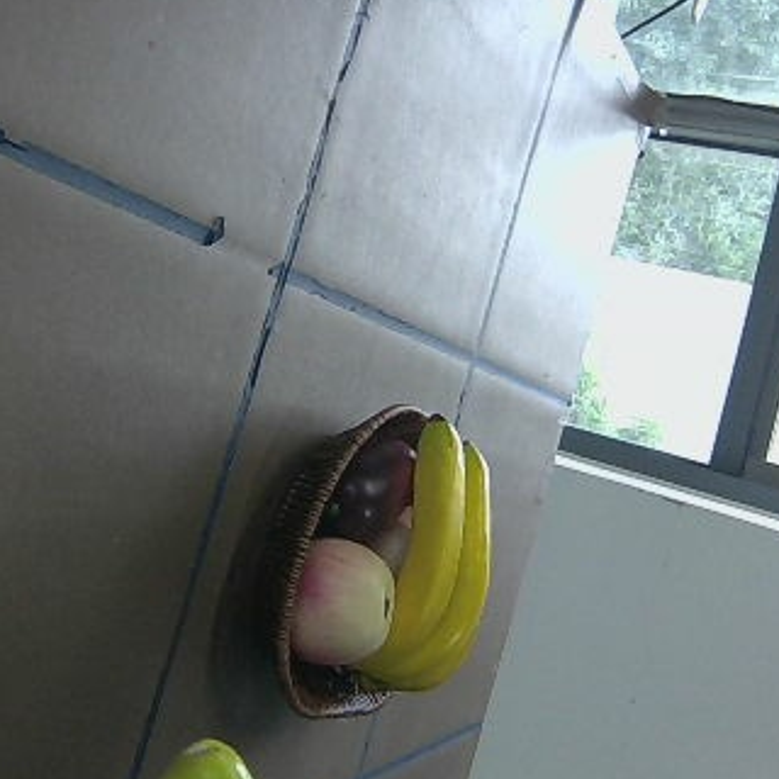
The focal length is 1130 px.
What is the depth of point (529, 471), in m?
1.30
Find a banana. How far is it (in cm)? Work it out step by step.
Location: (424, 583)
Edges: (395, 666), (457, 436)
Apparent size = √((457 − 395)² + (666 − 436)²) = 238 px
True size ≈ 16.6 cm
Depth = focal length × true size / apparent size = 1130 × 16.6 / 238 = 78.8 cm
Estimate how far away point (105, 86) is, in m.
0.53
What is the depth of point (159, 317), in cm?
59.9
